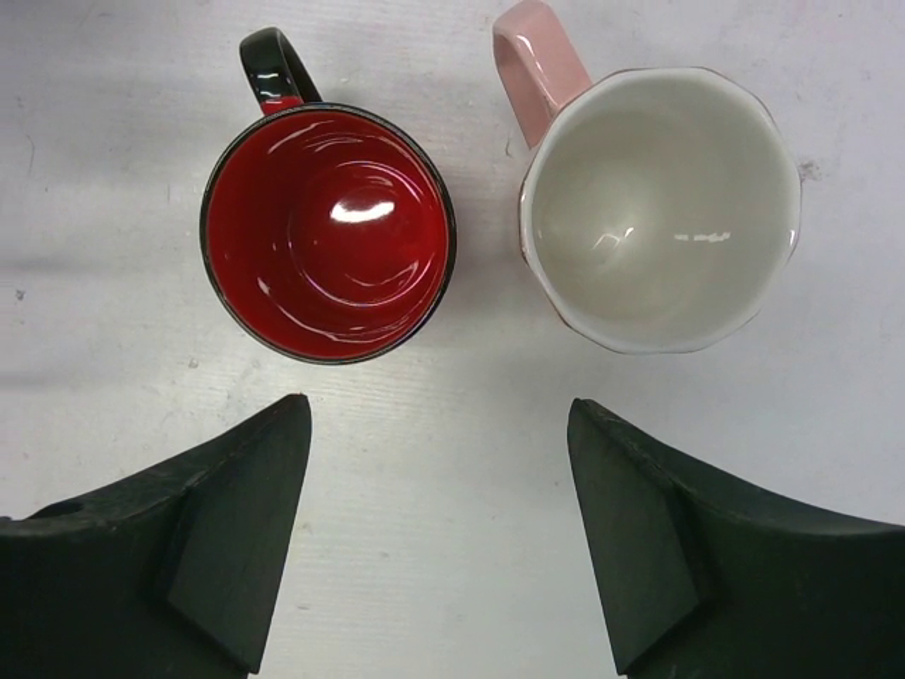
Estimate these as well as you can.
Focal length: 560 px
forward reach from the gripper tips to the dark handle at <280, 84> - 4.1 in
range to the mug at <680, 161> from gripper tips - 4.3 in
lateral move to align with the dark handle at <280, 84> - left 2.1 in
